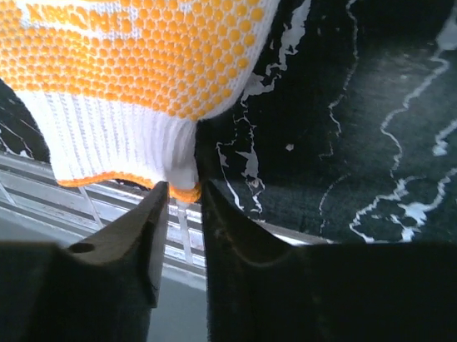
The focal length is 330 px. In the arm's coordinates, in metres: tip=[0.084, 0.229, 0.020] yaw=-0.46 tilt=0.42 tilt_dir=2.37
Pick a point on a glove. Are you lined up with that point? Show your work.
Glove: at (125, 44)
Going straight down, the gripper lands at: (186, 188)
Offset right in the image: about -0.022 m
Offset up in the image: about 0.065 m
Image right, in the arm's axes = (cos(yaw), sin(yaw)) = (cos(-0.46), sin(-0.46)) = (0.896, -0.444)
Image up, in the arm's axes = (-sin(yaw), cos(yaw)) = (0.444, 0.896)
Move = offset right * image right + offset up * image up = -0.022 * (0.896, -0.444) + 0.065 * (0.444, 0.896) = (0.009, 0.068) m
Goal = tip + move = (0.084, 0.229) + (0.009, 0.068) = (0.093, 0.297) m
Length of the move = sqrt(0.009^2 + 0.068^2) = 0.069 m
Lined up (within 0.02 m)? 0.069 >= 0.02, so no
